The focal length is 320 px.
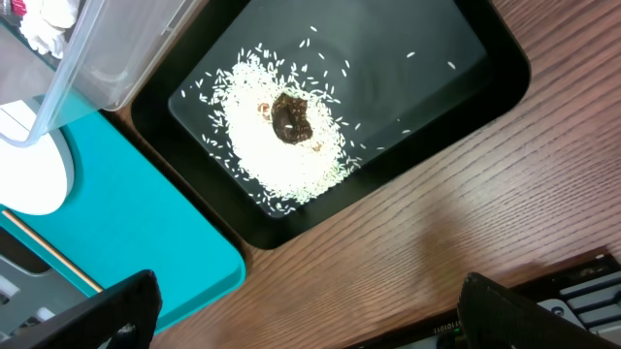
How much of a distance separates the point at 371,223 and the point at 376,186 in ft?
0.235

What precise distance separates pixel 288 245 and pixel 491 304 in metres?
0.293

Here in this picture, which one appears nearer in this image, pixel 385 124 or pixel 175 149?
pixel 385 124

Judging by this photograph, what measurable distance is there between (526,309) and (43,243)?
1.967ft

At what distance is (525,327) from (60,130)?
1.462 ft

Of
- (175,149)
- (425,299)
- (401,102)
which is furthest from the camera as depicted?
(425,299)

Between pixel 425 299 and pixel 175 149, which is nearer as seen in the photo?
pixel 175 149

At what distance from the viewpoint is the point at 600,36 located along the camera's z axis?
206mm

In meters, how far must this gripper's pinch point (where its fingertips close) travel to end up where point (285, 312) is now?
0.355

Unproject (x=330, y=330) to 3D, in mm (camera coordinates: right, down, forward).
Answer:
(29, 204, 408)

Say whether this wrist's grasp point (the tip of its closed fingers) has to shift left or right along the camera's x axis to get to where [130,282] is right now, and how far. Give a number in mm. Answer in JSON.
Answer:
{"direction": "left", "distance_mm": 47}

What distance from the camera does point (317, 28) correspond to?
0.800ft

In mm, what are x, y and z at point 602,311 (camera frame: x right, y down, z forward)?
(259, 122, 276)

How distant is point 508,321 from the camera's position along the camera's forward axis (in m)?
0.072

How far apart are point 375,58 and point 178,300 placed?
423 mm

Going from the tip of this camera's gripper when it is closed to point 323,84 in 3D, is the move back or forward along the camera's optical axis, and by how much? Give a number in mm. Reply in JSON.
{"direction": "forward", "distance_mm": 167}

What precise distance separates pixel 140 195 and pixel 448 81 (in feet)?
1.152

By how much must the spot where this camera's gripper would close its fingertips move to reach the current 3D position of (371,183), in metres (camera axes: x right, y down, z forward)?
(0.054, -0.026, 0.174)

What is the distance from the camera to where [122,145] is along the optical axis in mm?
348

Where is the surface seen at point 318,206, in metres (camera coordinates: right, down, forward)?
(0.011, 0.032, 0.311)

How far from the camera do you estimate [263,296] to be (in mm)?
411

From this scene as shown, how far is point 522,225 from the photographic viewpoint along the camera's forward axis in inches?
11.03

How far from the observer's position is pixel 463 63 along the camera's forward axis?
231mm

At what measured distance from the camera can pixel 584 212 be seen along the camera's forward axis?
262mm

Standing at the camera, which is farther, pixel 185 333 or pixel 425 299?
pixel 185 333

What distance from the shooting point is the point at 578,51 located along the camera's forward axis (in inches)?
8.35

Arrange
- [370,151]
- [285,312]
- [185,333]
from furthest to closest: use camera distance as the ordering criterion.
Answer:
[185,333] → [285,312] → [370,151]
